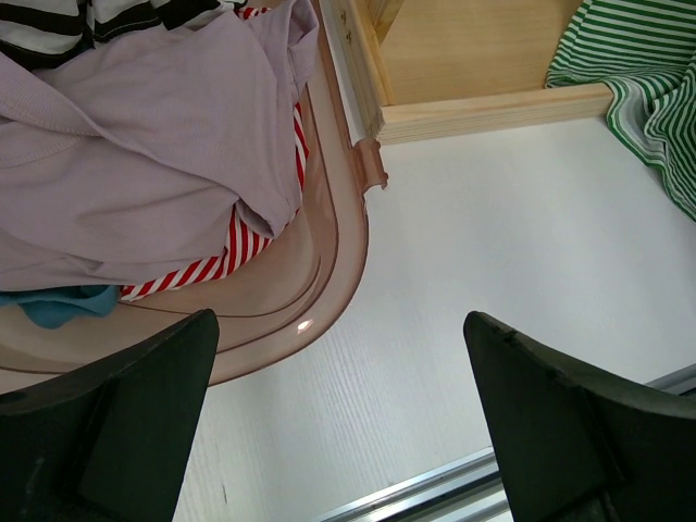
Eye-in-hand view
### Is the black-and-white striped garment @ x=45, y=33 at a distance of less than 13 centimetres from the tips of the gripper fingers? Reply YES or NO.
NO

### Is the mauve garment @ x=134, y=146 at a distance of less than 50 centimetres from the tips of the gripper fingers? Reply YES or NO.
YES

